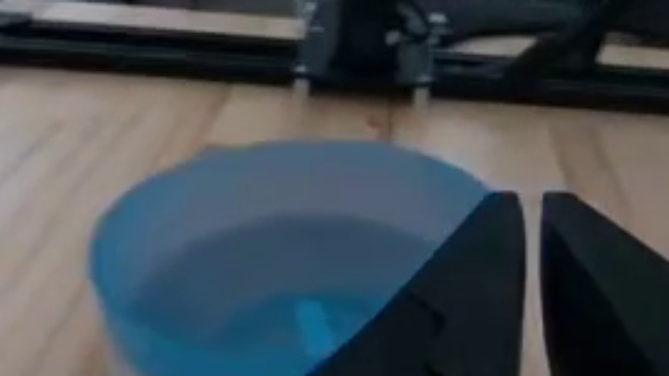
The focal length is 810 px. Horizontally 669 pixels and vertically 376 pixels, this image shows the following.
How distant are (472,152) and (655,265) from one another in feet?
1.87

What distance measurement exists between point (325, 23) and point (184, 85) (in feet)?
0.44

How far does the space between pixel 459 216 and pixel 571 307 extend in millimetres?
303

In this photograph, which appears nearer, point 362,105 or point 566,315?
point 566,315

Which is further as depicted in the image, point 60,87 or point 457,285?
point 60,87

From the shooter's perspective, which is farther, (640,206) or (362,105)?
(362,105)

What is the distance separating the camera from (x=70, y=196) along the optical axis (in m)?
0.56

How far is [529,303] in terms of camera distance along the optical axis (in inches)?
18.82

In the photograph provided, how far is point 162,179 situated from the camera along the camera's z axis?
37.8cm

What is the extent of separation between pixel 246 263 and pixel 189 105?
31.6cm

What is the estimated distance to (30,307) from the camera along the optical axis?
0.47 meters

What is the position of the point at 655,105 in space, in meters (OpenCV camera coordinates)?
(0.303, -0.076, 0.719)

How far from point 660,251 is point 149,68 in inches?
18.36

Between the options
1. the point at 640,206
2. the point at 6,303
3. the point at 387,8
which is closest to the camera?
the point at 6,303

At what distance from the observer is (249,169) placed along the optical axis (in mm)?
404

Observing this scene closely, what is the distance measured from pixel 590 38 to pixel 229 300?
18.67 inches

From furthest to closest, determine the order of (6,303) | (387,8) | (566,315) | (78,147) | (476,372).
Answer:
1. (387,8)
2. (78,147)
3. (6,303)
4. (566,315)
5. (476,372)

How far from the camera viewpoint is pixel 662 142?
67.4cm

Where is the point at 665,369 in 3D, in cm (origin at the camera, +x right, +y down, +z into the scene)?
(2.5, 1.4, 6.0)

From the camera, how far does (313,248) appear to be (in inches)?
16.39

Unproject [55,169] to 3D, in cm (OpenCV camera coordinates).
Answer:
(-18.9, -1.5, 59.6)

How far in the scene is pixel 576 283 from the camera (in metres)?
0.08

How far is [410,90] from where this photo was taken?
730 mm
